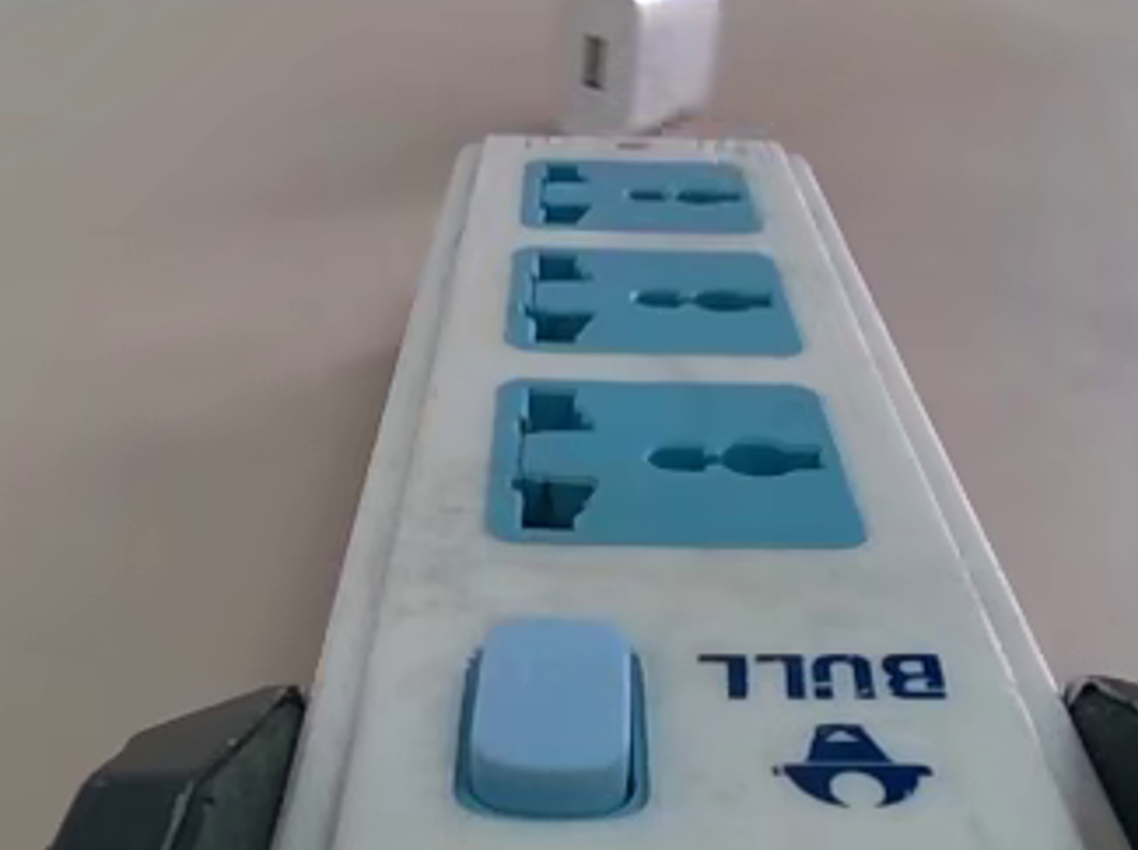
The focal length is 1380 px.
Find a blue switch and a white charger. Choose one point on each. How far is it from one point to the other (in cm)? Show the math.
Blue switch: at (554, 715), depth ~ 9.4 cm
White charger: at (607, 47), depth ~ 31.0 cm
Difference across the image ~ 13.9 cm
Depth difference = 31.0 - 9.4 = 21.6 cm
Distance = sqrt(difference across the image**2 + depth difference**2) = sqrt(13.9**2 + 21.6**2) = 25.7 cm
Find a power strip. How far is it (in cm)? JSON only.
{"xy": [702, 844], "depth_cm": 8.8}
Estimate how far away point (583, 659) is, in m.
0.099
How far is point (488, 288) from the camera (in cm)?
16.3
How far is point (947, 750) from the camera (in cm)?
9.5
